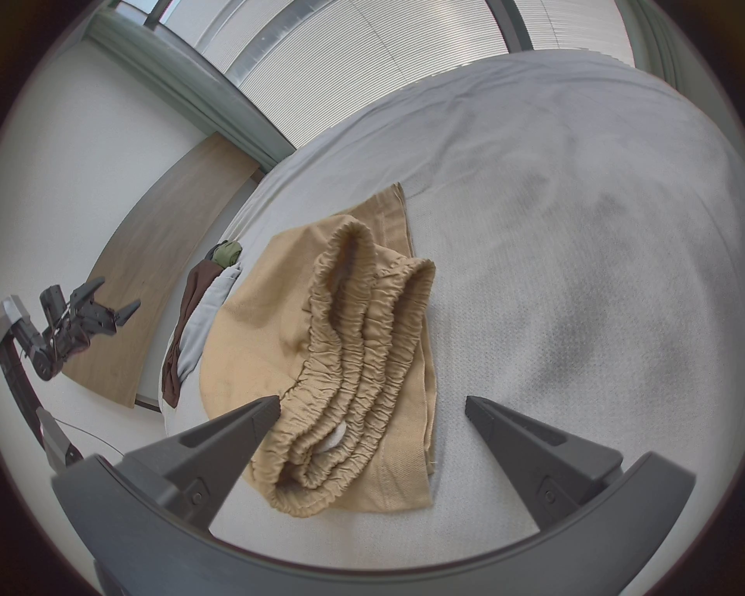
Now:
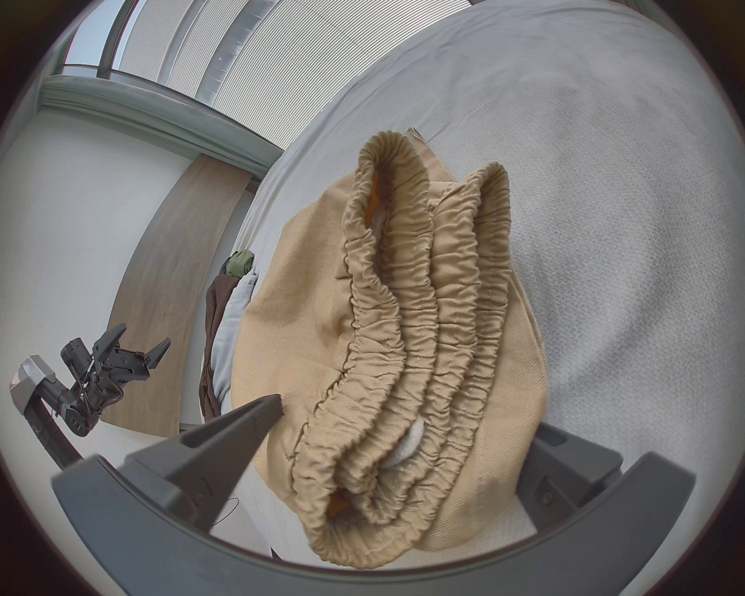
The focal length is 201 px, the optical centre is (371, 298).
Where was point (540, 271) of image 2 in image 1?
[447, 336]
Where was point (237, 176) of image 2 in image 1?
[245, 163]
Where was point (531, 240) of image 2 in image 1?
[448, 311]
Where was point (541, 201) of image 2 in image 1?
[467, 281]
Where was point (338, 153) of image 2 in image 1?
[338, 178]
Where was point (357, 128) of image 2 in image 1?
[359, 159]
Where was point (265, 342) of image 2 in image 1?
[236, 340]
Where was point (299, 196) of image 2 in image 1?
[295, 207]
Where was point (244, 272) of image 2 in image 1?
[229, 264]
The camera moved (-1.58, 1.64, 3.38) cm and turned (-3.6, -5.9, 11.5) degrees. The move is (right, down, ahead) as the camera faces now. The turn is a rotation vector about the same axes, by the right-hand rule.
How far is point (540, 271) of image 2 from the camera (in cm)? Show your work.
In image 1: (447, 336)
Lens distortion: too large to triangulate
Estimated depth: about 7.0 cm
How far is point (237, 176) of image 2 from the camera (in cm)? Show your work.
In image 1: (245, 163)
Lens distortion: too large to triangulate
Estimated depth: about 100.8 cm
